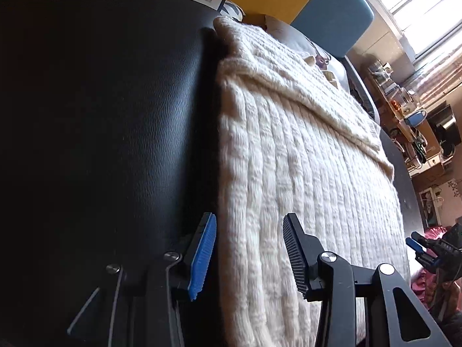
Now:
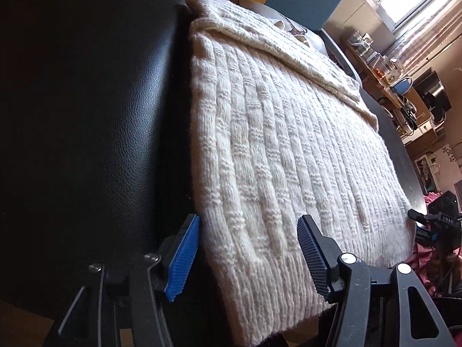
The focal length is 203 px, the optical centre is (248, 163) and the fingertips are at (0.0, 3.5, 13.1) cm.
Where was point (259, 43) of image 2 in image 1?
[292, 93]
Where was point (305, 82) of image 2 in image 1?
[332, 137]
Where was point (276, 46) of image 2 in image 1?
[310, 96]
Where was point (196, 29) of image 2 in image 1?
[226, 71]
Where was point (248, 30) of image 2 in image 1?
[282, 75]
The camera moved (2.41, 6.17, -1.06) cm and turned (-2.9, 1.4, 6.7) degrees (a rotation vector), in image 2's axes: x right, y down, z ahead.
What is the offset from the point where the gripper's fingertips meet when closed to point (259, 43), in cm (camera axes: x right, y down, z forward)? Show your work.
Same point in image 1: (292, 93)
Lens distortion: too large to triangulate
Estimated depth ≈ 24.8 cm
Right of the camera ≈ 1.5 cm
Down from the camera ≈ -16.7 cm
Offset = (right, down, depth) - fingertips = (1.5, -16.7, 24.8) - (0.0, 3.5, 13.1) = (1.5, -20.2, 11.7) cm
Would closing now pinch that exact spot? no
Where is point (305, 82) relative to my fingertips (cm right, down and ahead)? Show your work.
Same point in image 1: (332, 137)
Lens distortion: too large to triangulate
Estimated depth ≈ 29.9 cm
Right of the camera ≈ 9.2 cm
Down from the camera ≈ -12.9 cm
Offset = (right, down, depth) - fingertips = (9.2, -12.9, 29.9) - (0.0, 3.5, 13.1) = (9.2, -16.4, 16.8) cm
Would closing now pinch that exact spot? no
